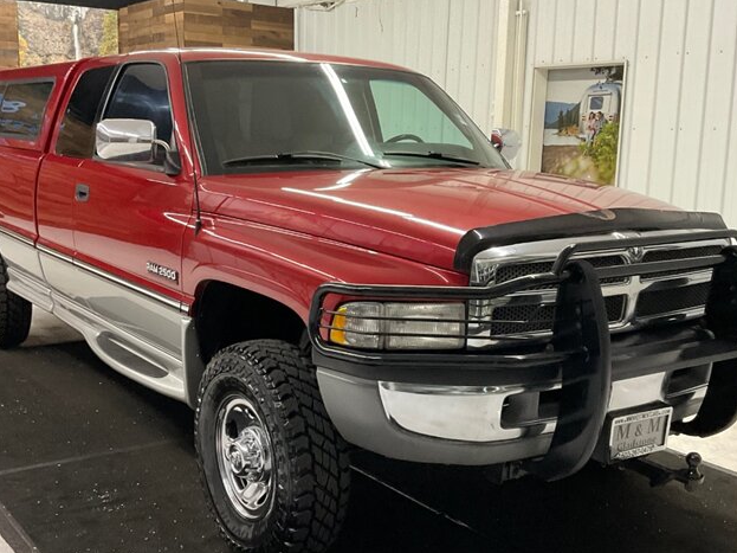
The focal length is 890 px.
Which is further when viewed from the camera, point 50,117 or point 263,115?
point 50,117

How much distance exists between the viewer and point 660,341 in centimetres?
295

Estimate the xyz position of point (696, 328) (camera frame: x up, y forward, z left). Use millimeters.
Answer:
(-185, 3148, -1162)

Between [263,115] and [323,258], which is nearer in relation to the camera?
[323,258]

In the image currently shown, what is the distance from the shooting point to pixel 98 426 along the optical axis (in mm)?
4493

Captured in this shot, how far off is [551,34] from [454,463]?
235 inches

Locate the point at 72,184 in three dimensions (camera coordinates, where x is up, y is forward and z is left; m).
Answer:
(0.45, 4.39, 1.45)

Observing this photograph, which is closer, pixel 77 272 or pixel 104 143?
pixel 104 143

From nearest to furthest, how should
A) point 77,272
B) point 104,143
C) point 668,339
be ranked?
point 668,339
point 104,143
point 77,272

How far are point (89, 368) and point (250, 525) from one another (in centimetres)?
287

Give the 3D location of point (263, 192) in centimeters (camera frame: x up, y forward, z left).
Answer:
(30, 322, 38)

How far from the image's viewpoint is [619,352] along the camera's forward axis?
280 cm

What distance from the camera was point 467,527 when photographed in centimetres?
346

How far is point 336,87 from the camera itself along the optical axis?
405 centimetres

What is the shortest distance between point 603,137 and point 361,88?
398 centimetres

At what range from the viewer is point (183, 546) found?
3.23 metres

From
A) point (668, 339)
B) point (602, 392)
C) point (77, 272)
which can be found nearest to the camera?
point (602, 392)

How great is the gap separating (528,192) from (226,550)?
1689 mm

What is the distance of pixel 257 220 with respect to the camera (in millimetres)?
3119

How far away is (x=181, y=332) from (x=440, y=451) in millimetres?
1384

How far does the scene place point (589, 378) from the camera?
2553mm

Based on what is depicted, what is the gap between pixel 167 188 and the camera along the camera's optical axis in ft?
11.8

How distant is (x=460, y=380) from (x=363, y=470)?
1.65 meters
